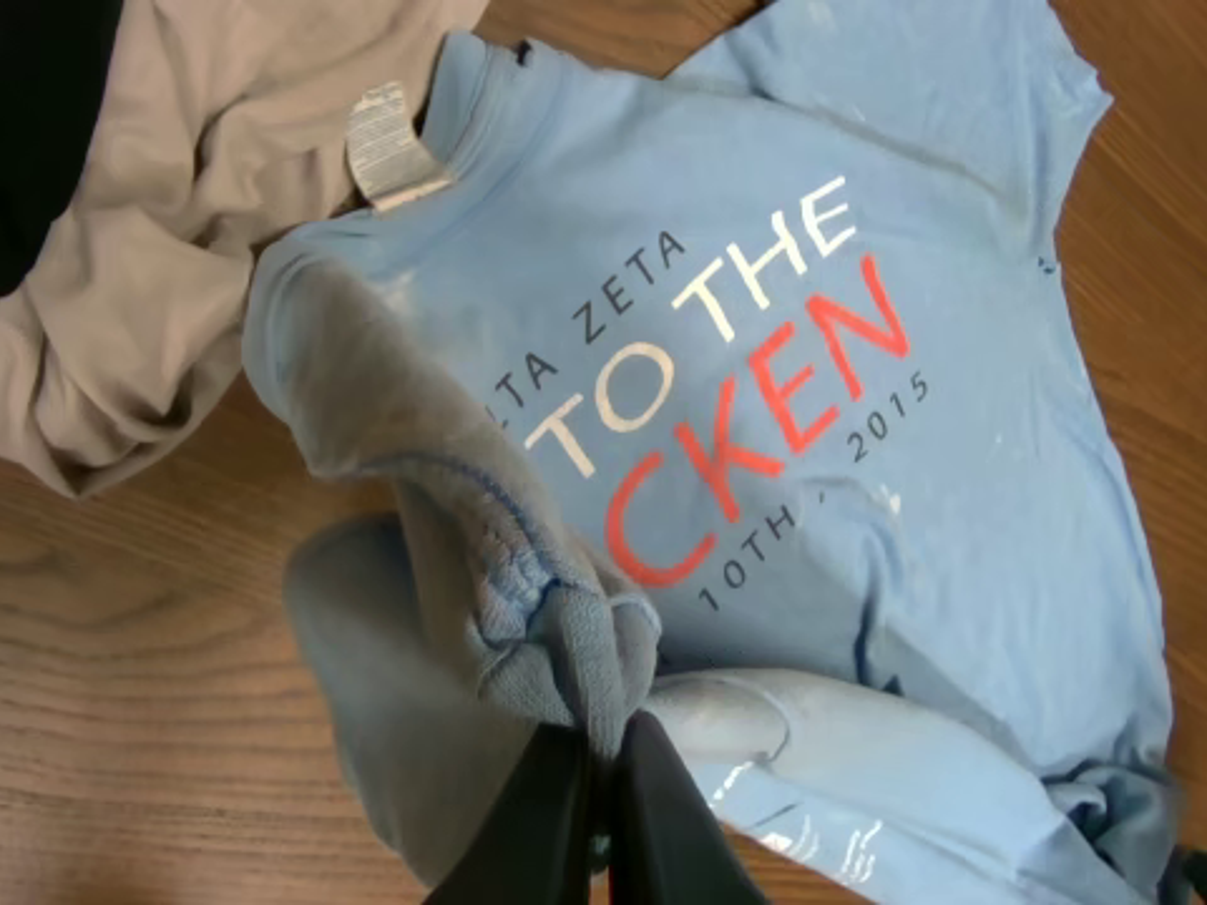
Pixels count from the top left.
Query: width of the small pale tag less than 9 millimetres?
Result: No.
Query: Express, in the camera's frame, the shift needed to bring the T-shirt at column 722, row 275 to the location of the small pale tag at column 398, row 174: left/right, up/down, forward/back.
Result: 116 millimetres left, 19 millimetres up, 65 millimetres back.
